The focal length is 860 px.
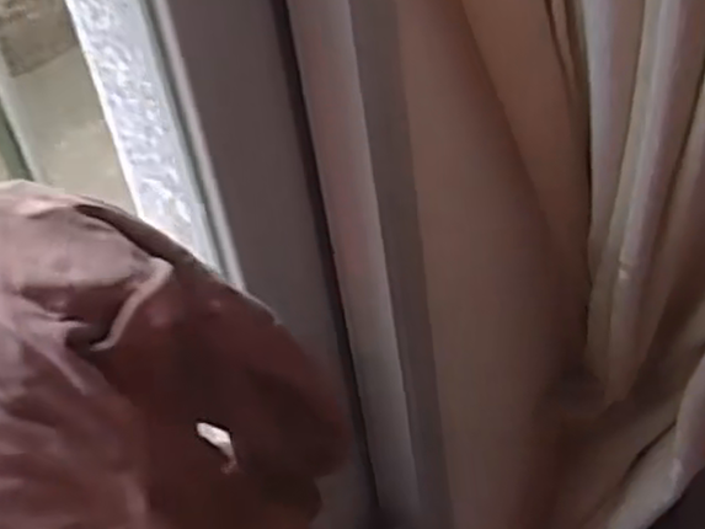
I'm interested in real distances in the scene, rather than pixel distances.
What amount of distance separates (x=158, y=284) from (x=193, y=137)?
0.100 meters

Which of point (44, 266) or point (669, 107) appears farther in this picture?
point (669, 107)

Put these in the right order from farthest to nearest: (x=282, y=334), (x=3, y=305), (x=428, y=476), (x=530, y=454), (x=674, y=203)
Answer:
(x=530, y=454)
(x=428, y=476)
(x=674, y=203)
(x=282, y=334)
(x=3, y=305)

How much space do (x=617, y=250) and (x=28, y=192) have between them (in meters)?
0.272

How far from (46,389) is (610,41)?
25.4 cm

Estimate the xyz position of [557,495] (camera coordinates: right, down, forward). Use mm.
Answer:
(150, 168, 603)

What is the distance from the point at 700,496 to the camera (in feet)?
1.837

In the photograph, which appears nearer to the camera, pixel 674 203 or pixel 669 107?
pixel 669 107

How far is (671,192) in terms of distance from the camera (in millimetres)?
382

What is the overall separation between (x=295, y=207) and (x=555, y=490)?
0.321 meters

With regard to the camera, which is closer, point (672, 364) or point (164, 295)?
point (164, 295)

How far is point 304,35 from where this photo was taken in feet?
1.211

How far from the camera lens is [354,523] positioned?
0.528 m

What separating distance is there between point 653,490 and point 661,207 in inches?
8.07

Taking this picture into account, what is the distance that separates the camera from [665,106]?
13.69 inches

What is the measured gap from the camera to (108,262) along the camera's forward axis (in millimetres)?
277

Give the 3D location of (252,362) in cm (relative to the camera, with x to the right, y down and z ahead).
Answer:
(-4.0, 4.0, 34.9)

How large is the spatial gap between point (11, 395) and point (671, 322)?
0.347 metres

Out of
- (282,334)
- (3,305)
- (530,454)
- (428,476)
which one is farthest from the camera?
(530,454)

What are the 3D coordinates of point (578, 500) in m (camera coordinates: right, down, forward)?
(0.162, 0.169, 0.593)

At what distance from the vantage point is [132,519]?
0.928 ft

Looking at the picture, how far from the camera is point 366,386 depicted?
47.5 centimetres

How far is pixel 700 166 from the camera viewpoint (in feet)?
1.210
